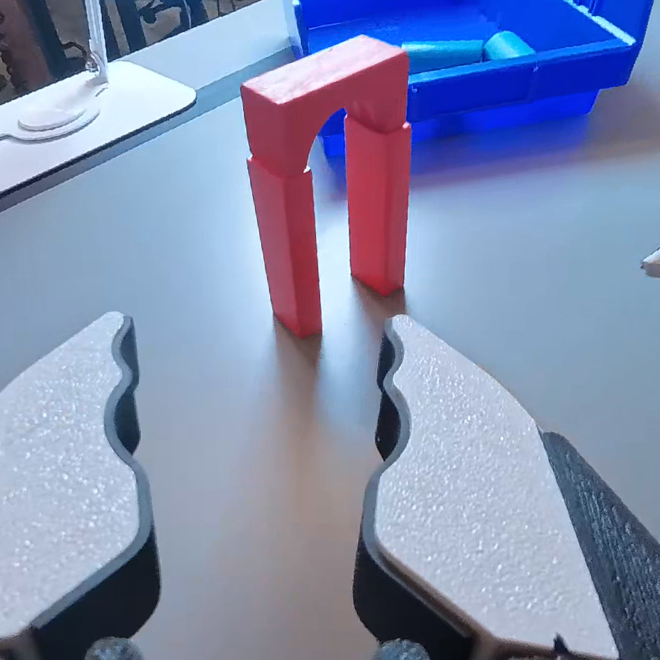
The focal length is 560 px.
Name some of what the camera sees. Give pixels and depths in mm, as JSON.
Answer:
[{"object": "red arch block", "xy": [322, 101], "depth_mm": 214}, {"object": "instruction sheet stand", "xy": [55, 123], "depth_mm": 468}]

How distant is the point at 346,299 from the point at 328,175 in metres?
0.129

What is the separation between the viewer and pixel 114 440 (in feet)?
0.278

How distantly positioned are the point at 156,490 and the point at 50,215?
9.99 inches

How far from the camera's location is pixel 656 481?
227mm

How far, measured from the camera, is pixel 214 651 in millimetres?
185

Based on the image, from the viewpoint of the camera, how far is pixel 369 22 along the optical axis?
594mm

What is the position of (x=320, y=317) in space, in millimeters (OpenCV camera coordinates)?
(-7, -5, 286)

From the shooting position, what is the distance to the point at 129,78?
53.9cm

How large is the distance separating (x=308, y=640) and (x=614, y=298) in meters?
0.220

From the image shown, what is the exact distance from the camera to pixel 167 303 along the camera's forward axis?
1.028 ft

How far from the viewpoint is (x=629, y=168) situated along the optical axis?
0.379 metres

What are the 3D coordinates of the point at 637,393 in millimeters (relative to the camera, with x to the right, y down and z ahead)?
(128, 28, 257)

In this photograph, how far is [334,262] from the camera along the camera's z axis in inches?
13.02
